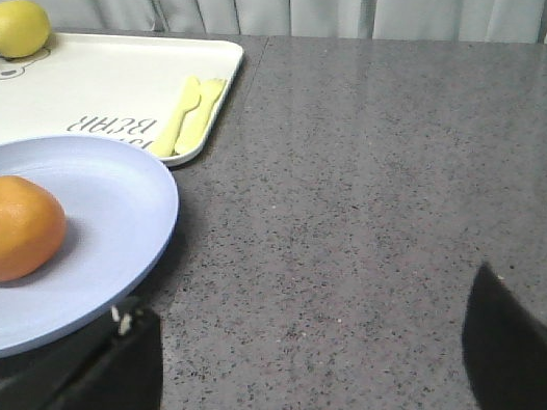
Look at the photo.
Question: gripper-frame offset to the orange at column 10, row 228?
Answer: left 19.1 cm, down 7.0 cm, forward 20.5 cm

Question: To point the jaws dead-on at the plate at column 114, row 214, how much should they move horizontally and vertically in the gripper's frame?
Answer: left 15.3 cm, down 9.2 cm

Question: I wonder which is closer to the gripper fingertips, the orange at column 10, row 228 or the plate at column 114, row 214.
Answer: the orange

